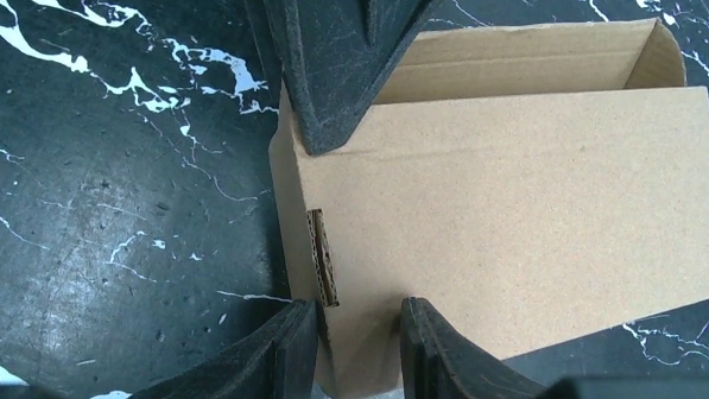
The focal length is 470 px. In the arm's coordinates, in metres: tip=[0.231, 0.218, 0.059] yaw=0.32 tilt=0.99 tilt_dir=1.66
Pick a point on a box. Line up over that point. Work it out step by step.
Box: at (524, 183)
Spot straight below the gripper: (355, 308)
Error right in the image ~ 0.060 m
Error up in the image ~ 0.044 m
Image right, in the arm's axes = (cos(yaw), sin(yaw)) = (cos(0.32), sin(0.32)) = (0.949, 0.315)
Image up, in the arm's axes = (-sin(yaw), cos(yaw)) = (-0.315, 0.949)
Move = error right * image right + error up * image up = 0.060 * (0.949, 0.315) + 0.044 * (-0.315, 0.949) = (0.043, 0.061) m
New position = tip + move = (0.231, 0.218) + (0.043, 0.061) = (0.274, 0.279) m
Length of the move = sqrt(0.043**2 + 0.061**2) = 0.075 m
Lined up already (within 0.02 m)? 0.075 >= 0.02, so no
